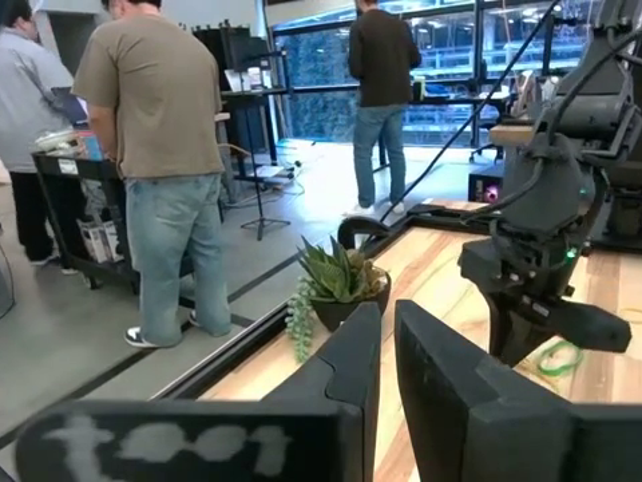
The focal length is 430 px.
**Depth to point [273, 70], please. Round it.**
4.5 metres.

**Camera distance of point [312, 42]? Round it.**
5.0 metres.

**Estimate the distance between the camera and point [431, 46]. Round it.**
4.5 metres.

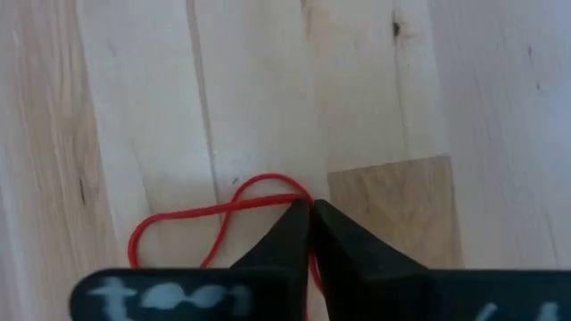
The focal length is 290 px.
**Depth to point [349, 201], please. Round it.**
0.1 metres.

**Camera distance of point [481, 57]? Round it.**
0.1 metres.

**Estimate the distance between the camera and point [399, 201]. Round it.**
0.1 metres.

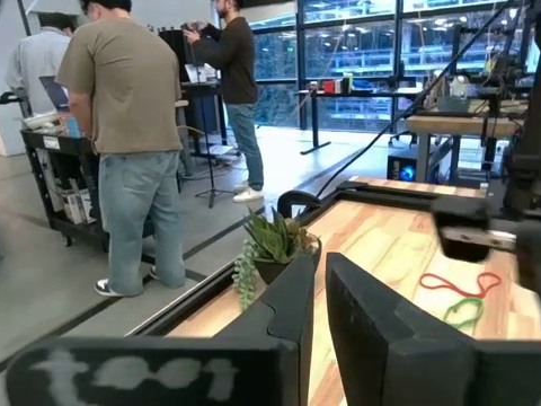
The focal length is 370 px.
**Depth to point [197, 134], please. Round it.**
4.8 metres.

**Camera distance of point [168, 243]? Round it.**
2.2 metres.

**Estimate the distance between the camera and point [88, 209]. Round it.**
2.8 metres.

